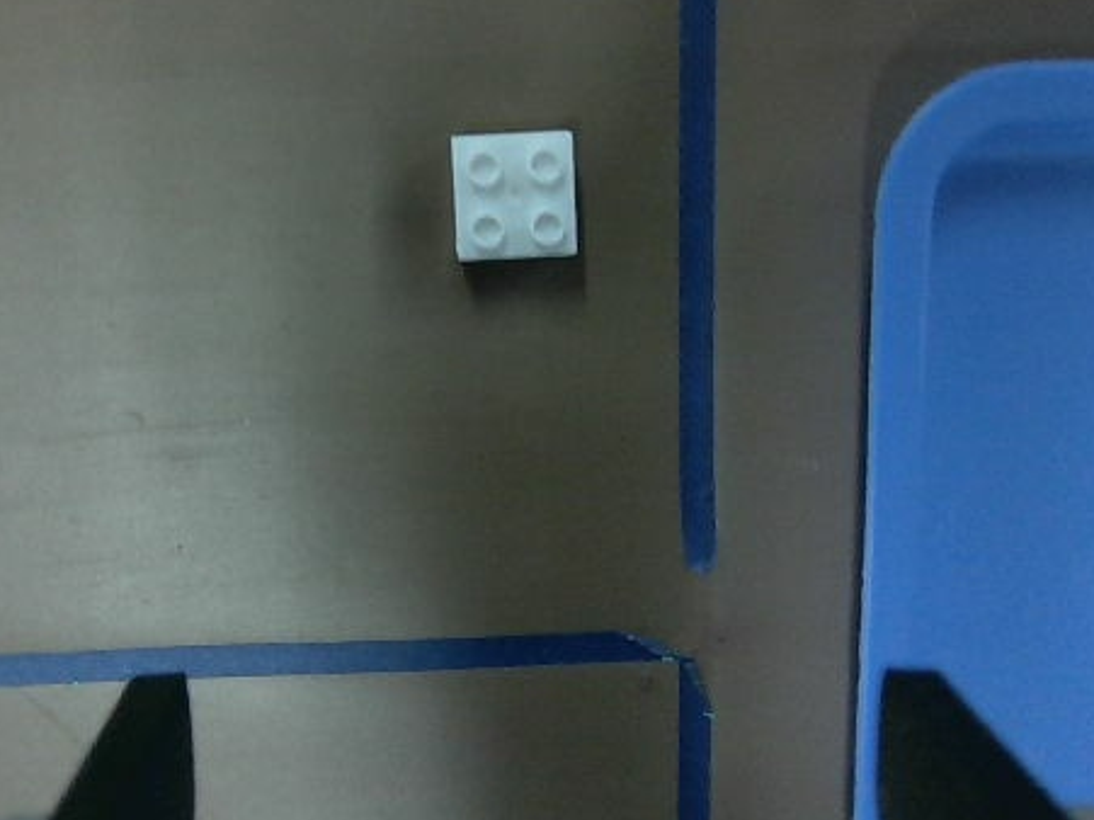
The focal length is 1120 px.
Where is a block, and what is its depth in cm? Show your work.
Location: (513, 180)
Endpoints: (512, 135), (517, 258)
Size in pixels = sqrt((517 - 512)^2 + (258 - 135)^2) = 123 px
True size ≈ 3.3 cm
Distance from the camera = focal length * true size / size in pixels = 1120 * 3.3 / 123 = 30.0 cm
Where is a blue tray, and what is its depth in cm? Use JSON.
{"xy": [1041, 566], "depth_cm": 31.5}
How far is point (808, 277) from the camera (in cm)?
30.6
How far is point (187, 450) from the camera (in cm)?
31.1
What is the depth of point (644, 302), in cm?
30.8
